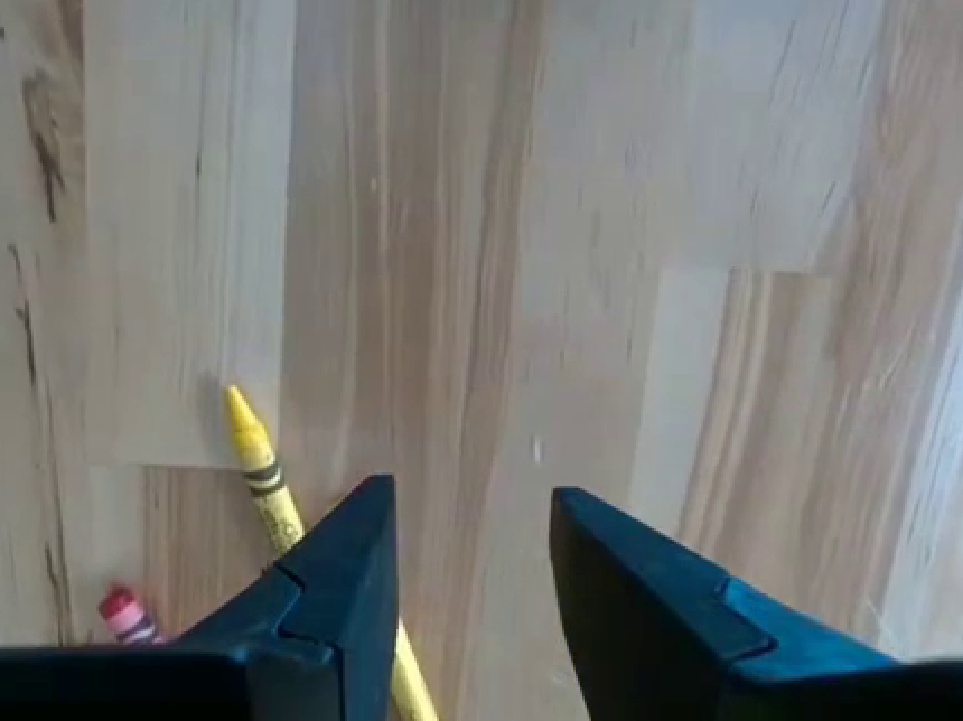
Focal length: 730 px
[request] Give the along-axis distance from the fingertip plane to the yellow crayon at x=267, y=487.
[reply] 57mm.
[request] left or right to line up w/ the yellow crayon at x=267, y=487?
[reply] Left.
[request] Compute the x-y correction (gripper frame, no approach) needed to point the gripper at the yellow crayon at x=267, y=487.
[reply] 47mm left, then 27mm down.
